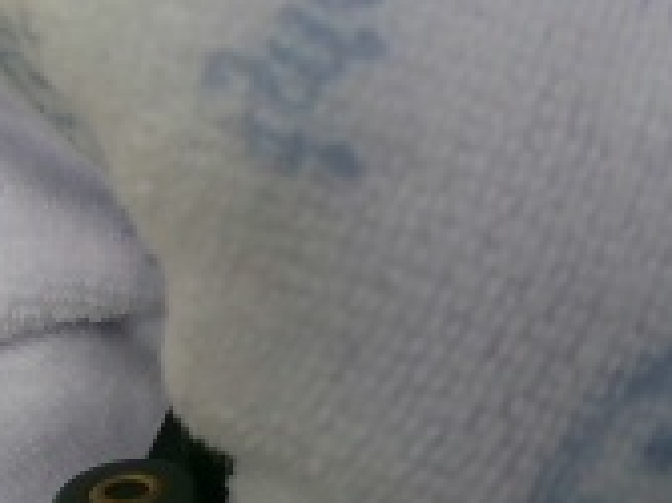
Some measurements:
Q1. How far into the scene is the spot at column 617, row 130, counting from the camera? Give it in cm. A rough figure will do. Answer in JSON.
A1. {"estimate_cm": 6}

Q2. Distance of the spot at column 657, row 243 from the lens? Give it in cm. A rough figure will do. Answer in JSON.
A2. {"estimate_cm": 6}

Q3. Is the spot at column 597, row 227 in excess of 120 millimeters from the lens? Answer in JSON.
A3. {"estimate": false}

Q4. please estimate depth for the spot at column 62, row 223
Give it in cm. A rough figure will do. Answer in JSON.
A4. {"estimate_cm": 10}

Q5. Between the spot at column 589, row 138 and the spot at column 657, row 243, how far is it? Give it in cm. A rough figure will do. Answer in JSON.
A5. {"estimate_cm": 1}

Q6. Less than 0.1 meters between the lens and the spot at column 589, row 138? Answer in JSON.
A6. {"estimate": true}

